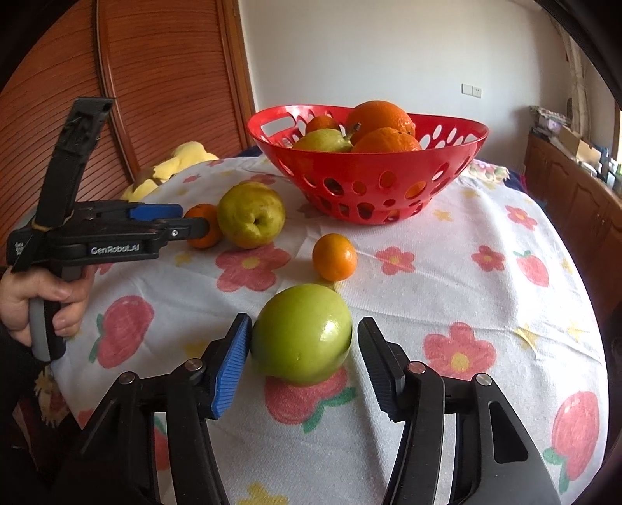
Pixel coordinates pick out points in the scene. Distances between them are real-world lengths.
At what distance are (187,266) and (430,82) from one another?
2044 millimetres

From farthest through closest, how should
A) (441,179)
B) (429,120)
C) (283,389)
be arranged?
(429,120) > (441,179) > (283,389)

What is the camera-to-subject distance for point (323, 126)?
25.9 centimetres

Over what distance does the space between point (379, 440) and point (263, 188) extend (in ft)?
0.632

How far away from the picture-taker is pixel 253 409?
4.39 inches

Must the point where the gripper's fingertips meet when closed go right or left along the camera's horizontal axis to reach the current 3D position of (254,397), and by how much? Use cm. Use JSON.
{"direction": "left", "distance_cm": 3.0}

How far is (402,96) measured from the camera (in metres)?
1.474

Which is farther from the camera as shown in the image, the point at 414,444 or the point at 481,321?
the point at 481,321

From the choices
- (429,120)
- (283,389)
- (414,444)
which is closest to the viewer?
(414,444)

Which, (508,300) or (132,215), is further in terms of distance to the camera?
(132,215)

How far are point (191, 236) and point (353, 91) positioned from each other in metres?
2.020

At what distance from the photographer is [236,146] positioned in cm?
119.2

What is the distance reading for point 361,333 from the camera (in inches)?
4.24

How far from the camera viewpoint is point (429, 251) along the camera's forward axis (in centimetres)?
19.0

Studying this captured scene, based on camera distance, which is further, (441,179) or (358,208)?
(358,208)

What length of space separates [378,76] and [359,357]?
205.3 centimetres

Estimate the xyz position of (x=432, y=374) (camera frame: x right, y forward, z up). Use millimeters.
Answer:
(45, 68, -41)

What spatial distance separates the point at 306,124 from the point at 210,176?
0.199 meters

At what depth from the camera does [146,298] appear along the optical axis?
0.596 feet

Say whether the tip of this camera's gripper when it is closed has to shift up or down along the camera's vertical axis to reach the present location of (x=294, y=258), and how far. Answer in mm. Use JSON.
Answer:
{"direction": "up", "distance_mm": 35}

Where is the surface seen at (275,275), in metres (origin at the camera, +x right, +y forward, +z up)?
(-0.024, 0.189, -0.015)

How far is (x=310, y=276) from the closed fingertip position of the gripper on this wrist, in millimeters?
59

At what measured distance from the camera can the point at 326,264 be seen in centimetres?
16.5

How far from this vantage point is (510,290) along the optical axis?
0.467ft

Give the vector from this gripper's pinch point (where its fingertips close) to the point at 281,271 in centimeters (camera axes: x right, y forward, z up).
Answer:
(-2.0, 6.2, 2.5)

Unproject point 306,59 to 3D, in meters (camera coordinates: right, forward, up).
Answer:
(0.015, 1.517, 1.667)

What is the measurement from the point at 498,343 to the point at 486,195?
0.760ft
